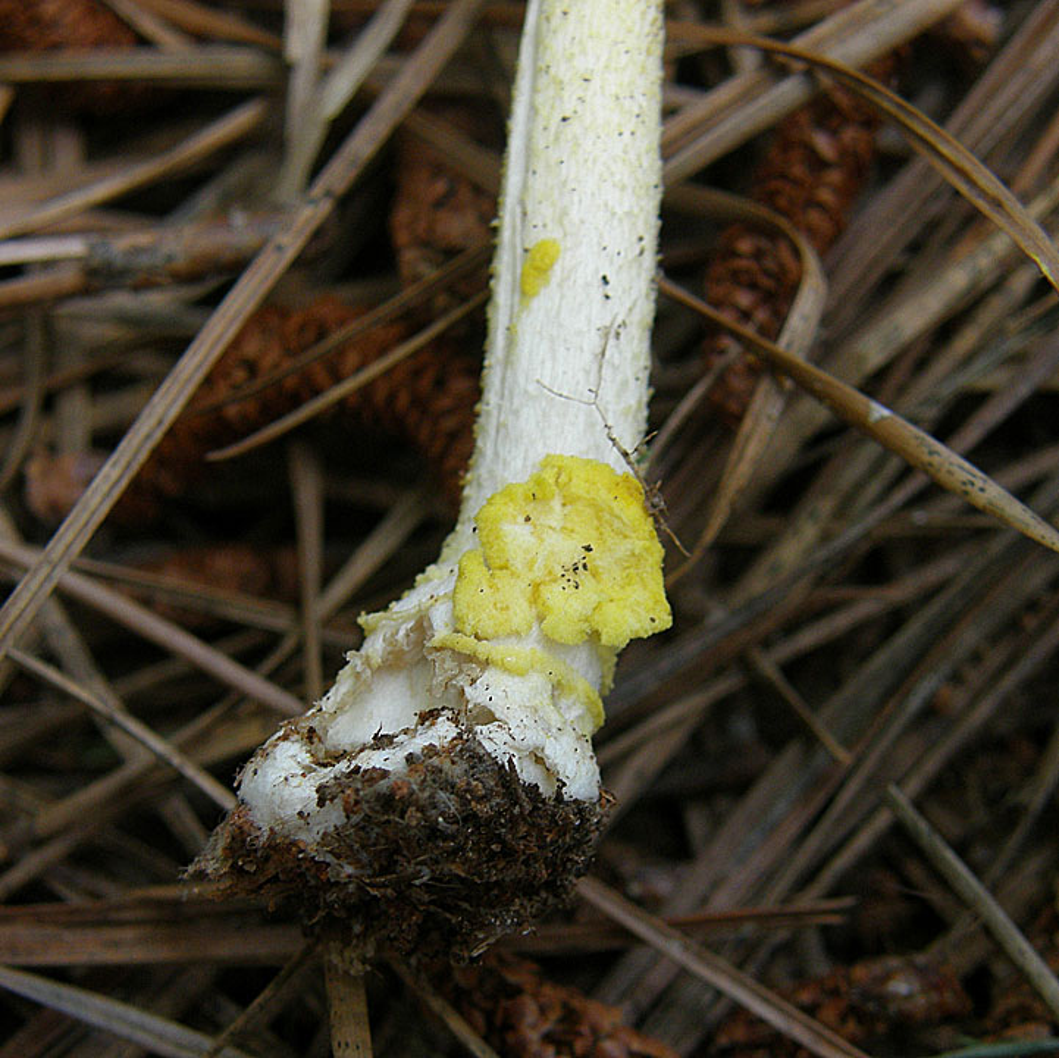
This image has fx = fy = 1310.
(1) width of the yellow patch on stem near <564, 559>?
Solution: 17 millimetres
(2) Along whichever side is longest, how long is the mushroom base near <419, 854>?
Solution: 33 millimetres
